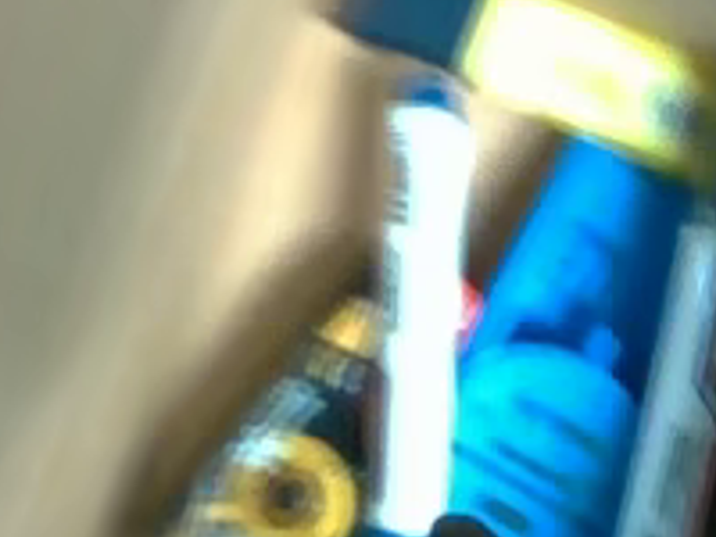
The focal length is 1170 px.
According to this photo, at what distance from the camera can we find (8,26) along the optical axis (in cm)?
24.1

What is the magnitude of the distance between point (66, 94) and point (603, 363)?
134mm

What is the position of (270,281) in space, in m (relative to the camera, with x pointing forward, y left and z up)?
(0.303, 0.023, -0.003)

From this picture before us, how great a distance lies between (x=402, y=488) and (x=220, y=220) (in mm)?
77

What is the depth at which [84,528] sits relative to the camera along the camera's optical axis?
27.0 cm

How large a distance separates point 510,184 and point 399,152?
4.0 centimetres

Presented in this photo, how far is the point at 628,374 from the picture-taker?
0.279m

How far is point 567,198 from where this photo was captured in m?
0.284

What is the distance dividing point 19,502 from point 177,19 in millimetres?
94

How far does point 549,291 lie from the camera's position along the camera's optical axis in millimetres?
282

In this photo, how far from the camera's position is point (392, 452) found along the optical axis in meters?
0.267

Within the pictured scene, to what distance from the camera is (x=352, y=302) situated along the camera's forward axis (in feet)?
0.930

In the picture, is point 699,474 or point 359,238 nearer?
point 699,474

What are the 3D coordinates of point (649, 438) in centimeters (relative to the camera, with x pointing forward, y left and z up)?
(26.5, -6.0, -3.6)

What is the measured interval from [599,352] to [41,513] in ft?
0.425

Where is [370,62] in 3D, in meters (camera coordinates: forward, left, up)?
(0.297, -0.002, 0.052)

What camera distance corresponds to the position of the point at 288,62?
295 mm

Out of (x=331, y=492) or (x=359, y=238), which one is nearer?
(x=331, y=492)

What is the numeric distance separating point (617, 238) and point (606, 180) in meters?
0.014

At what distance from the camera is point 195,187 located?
0.827ft
